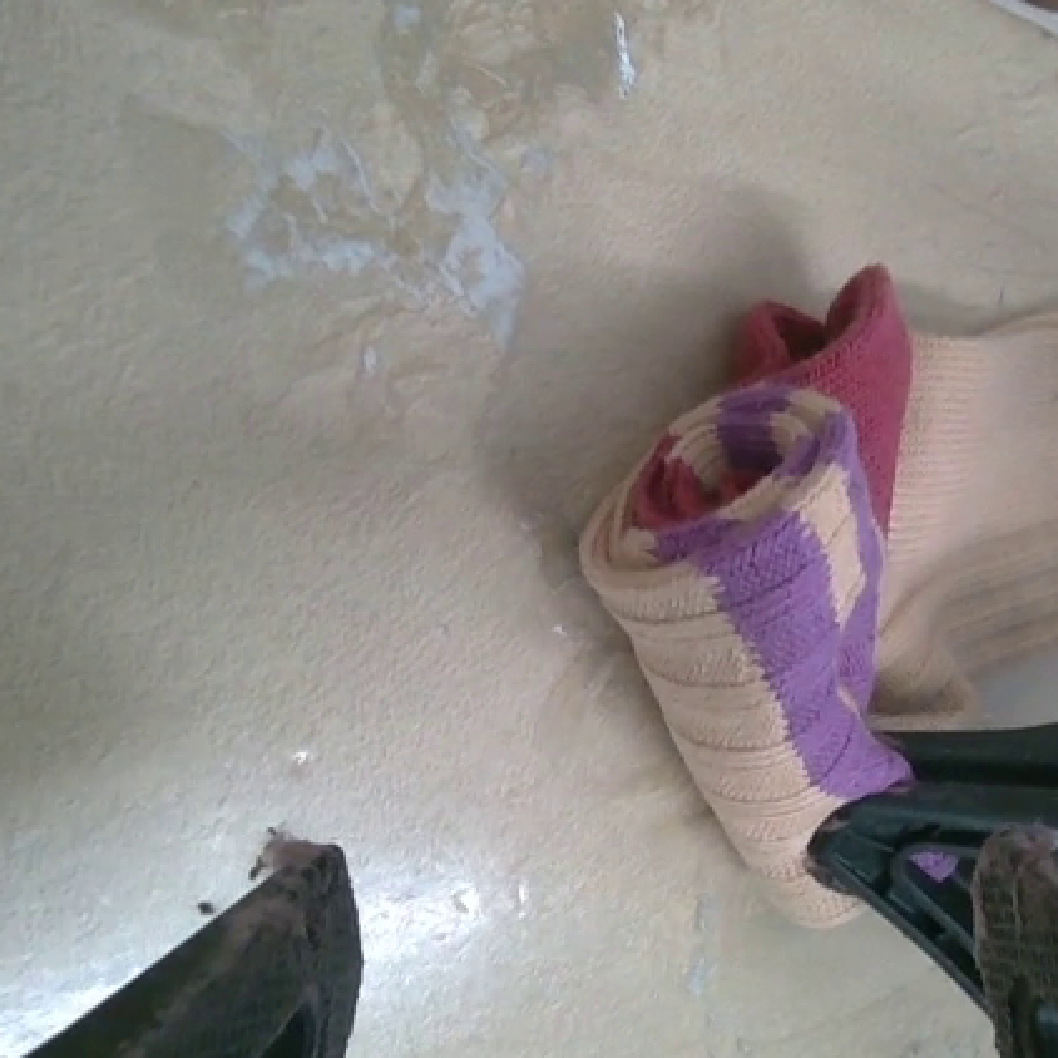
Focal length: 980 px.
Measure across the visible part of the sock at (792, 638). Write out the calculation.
Real size ≈ 6.6 cm
Edges: (678, 422), (873, 790)
Size in pixels = √((873 - 678)² + (790 - 422)²) = 416 px
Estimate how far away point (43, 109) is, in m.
0.104
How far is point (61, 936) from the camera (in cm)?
11.1
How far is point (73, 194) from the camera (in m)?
0.106
